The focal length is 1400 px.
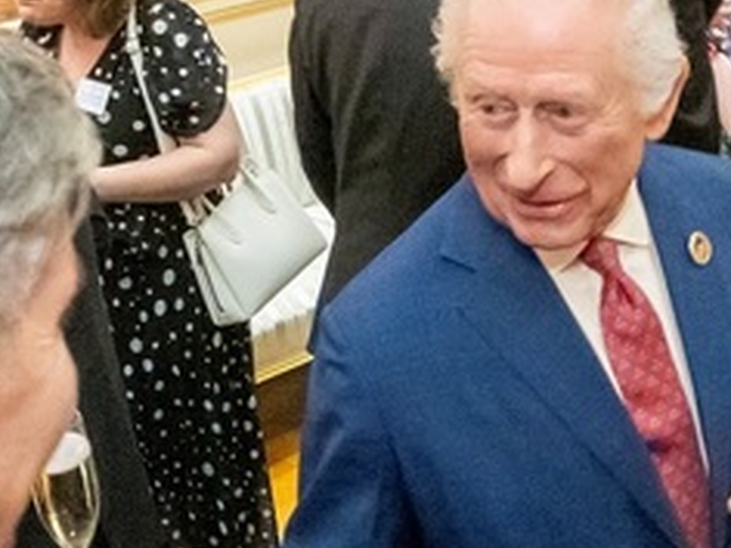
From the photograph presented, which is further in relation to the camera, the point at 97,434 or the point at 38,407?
the point at 97,434

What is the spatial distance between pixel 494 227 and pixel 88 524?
0.60 m

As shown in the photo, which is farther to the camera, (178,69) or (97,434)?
(178,69)

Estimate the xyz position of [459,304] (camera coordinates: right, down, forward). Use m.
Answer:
(0.10, 0.03, 1.53)

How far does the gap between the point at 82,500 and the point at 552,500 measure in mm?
558

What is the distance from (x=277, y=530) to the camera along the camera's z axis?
3.85 metres

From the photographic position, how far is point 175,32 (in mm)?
3006

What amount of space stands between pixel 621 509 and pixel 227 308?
1809mm

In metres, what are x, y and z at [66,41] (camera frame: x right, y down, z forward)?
(-0.63, -0.50, 3.06)

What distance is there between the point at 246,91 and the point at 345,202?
4.55 feet

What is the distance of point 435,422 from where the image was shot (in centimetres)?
151

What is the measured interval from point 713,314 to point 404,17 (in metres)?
1.28

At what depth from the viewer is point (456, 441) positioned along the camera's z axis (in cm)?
152

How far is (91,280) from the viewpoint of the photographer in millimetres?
2558

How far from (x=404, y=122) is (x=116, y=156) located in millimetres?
636

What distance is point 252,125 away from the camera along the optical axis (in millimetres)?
4239

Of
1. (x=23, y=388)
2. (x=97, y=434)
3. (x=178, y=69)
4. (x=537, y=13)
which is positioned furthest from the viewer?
(x=178, y=69)

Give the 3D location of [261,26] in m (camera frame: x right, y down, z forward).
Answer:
(-0.32, -0.77, 4.37)

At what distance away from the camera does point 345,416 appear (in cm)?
151

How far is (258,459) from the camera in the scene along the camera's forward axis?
361 centimetres

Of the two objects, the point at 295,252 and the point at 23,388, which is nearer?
the point at 23,388

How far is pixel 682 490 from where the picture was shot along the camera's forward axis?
162 cm

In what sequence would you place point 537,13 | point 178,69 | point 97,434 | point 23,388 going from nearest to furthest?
1. point 23,388
2. point 537,13
3. point 97,434
4. point 178,69
